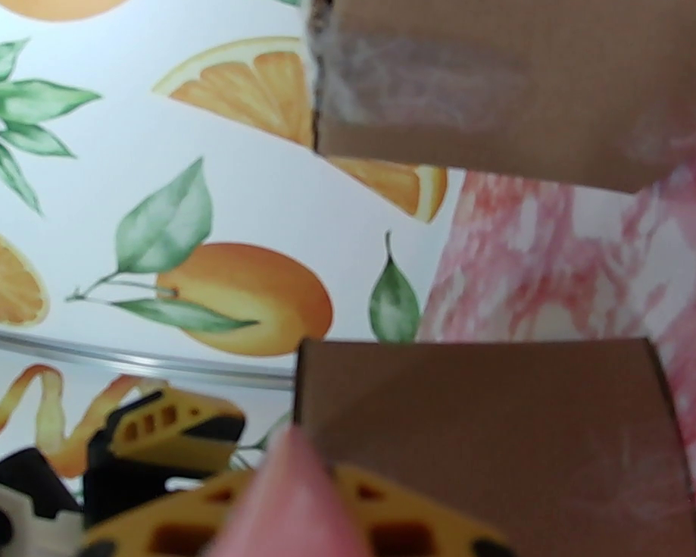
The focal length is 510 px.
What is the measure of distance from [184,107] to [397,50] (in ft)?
1.513

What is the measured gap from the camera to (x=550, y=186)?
0.333m

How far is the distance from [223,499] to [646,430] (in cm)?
17.7

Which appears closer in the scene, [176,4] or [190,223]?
[176,4]

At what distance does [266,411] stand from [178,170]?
0.480 metres

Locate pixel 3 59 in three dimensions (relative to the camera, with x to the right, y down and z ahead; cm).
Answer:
(-40.8, -25.8, 45.1)

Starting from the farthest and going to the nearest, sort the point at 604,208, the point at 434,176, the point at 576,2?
the point at 434,176
the point at 604,208
the point at 576,2

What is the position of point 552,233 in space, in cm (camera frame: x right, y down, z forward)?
(14.4, -2.9, 33.1)

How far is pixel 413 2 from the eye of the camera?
106 millimetres

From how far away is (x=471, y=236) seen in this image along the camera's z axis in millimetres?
522

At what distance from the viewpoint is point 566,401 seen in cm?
17.9

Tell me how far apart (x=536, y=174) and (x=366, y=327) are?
0.617 metres

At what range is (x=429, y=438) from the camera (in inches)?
6.49

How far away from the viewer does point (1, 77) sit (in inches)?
18.44

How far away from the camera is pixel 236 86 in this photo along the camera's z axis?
503 mm

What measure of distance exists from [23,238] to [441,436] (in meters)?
0.749

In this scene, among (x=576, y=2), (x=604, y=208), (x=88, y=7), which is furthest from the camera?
(x=88, y=7)

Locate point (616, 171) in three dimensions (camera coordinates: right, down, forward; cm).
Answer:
(11.9, -4.4, 19.3)

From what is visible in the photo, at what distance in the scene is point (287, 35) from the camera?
1.516 ft

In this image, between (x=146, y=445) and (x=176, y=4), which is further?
(x=176, y=4)

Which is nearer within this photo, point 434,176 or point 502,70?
point 502,70

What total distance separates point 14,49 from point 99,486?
1.699 feet

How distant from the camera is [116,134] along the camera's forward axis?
1.783 ft
